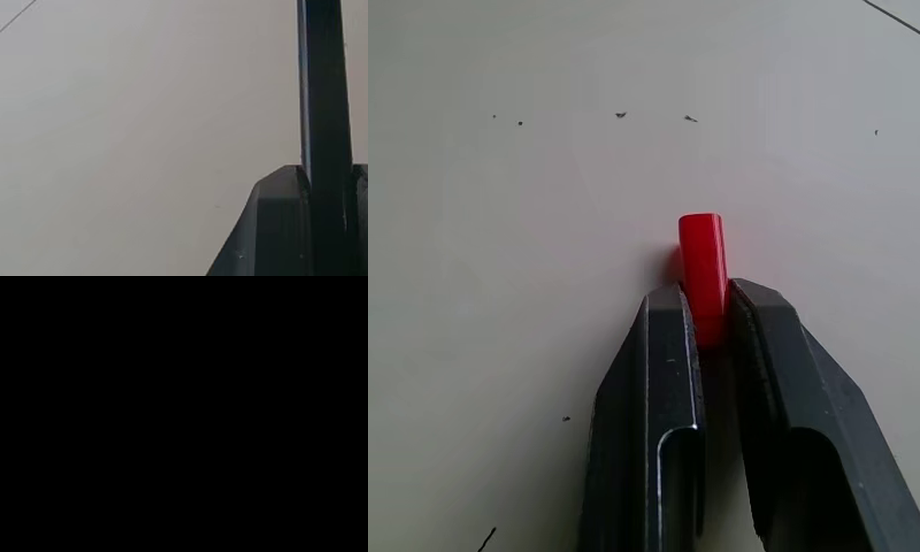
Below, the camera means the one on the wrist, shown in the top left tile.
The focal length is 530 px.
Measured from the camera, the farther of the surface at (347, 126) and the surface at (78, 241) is the surface at (78, 241).
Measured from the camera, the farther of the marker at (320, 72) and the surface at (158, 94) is the surface at (158, 94).
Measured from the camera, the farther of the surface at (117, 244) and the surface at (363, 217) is the surface at (117, 244).
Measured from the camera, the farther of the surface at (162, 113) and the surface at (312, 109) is the surface at (162, 113).
